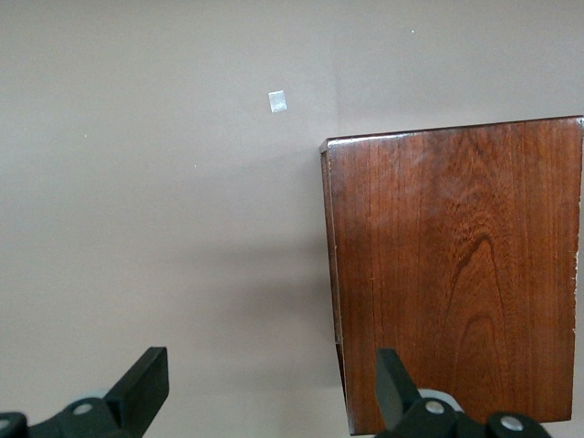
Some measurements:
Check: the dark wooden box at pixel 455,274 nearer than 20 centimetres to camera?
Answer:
No
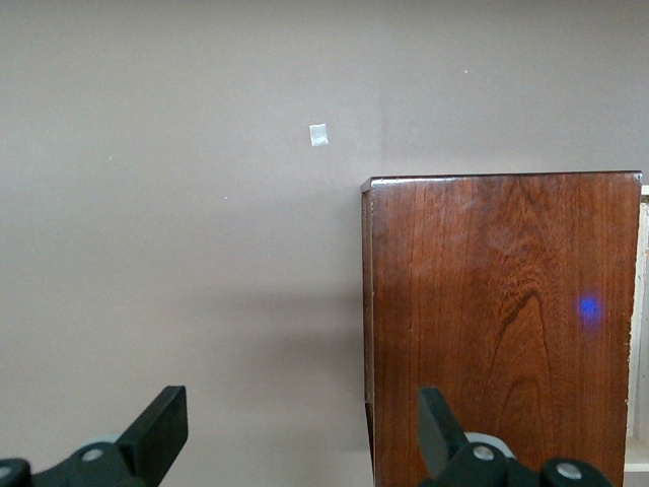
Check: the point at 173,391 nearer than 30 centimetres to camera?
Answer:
Yes
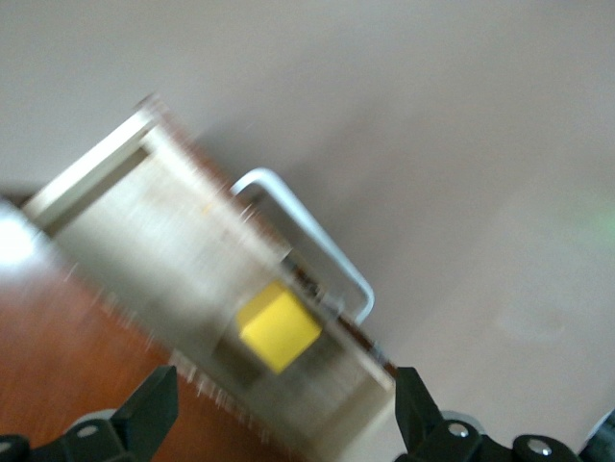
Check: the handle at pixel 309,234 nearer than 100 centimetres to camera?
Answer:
Yes
